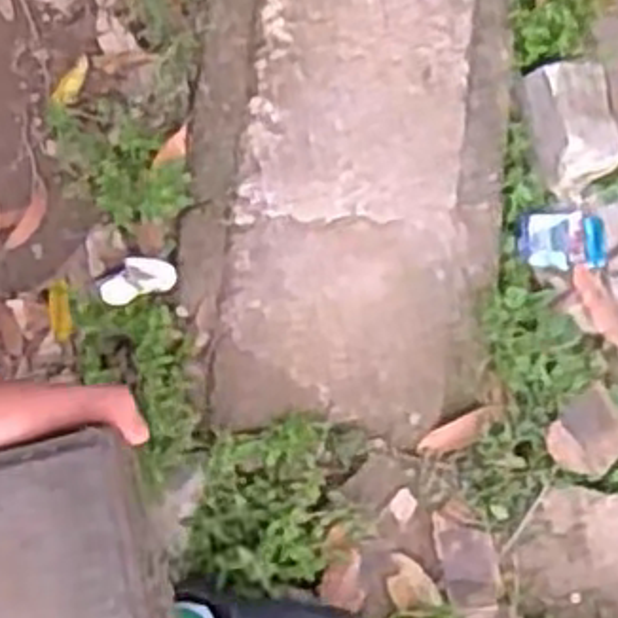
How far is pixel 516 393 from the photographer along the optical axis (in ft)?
4.78

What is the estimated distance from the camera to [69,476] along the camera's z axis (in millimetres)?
495

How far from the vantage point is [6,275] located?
57.38 inches

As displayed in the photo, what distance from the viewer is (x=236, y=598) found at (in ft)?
4.46

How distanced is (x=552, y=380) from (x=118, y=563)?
1042 millimetres

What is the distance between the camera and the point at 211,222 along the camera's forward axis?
1450mm

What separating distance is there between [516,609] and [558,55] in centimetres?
70.4

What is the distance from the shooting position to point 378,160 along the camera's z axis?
58.10 inches

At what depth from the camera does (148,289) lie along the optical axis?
4.632 feet

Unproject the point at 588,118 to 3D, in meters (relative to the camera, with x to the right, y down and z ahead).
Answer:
(0.368, -0.254, 1.555)

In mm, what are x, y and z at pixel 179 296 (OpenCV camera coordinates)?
(-163, -16, 1437)

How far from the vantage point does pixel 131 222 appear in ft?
4.80

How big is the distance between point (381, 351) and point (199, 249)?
0.26m

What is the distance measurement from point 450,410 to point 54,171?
593 millimetres

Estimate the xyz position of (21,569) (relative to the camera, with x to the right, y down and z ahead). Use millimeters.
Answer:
(-122, 110, 487)

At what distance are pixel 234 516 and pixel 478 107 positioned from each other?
61.7cm

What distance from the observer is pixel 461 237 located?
58.35 inches

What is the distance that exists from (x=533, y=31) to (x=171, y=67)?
475mm
